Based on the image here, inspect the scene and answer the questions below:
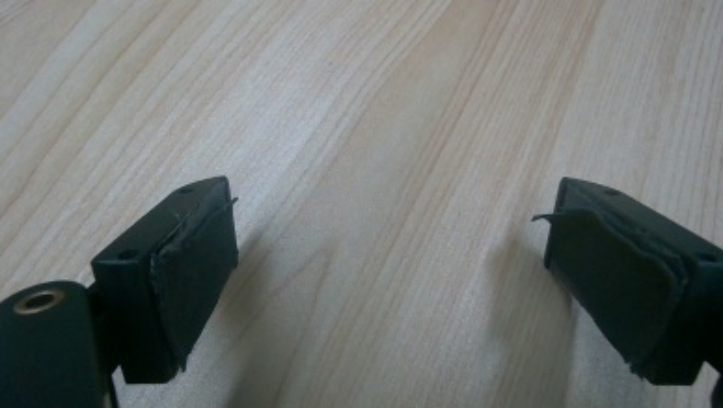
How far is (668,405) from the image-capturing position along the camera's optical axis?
8.6cm

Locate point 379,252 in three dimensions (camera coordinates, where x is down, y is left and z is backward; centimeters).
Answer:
(1.2, -0.4, -10.3)

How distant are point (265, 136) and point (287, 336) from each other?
0.186 feet

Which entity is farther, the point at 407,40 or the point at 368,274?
the point at 407,40

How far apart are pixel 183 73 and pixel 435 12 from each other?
8.6 centimetres

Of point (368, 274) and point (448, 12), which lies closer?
point (368, 274)

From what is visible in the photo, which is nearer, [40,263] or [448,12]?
[40,263]

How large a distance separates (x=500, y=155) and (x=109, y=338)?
10.1 centimetres

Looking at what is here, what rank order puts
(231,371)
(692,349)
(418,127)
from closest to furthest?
(692,349) < (231,371) < (418,127)

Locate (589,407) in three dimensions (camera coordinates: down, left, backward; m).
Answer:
(0.045, -0.051, -0.088)

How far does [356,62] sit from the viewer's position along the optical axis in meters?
0.130

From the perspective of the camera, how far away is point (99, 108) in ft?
0.400

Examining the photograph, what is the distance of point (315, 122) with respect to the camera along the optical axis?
0.120 metres

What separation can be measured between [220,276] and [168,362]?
2.3cm

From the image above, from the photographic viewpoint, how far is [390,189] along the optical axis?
4.36 inches

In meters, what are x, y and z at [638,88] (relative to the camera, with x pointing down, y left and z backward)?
(-0.036, -0.087, -0.126)

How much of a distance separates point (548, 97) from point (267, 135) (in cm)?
8.6

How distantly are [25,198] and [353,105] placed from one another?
94 millimetres

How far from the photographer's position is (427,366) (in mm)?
92

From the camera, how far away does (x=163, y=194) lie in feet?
0.359

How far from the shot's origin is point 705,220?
10.8 centimetres

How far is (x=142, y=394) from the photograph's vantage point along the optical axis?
0.288 ft

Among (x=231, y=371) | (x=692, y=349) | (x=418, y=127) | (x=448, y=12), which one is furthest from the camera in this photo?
(x=448, y=12)
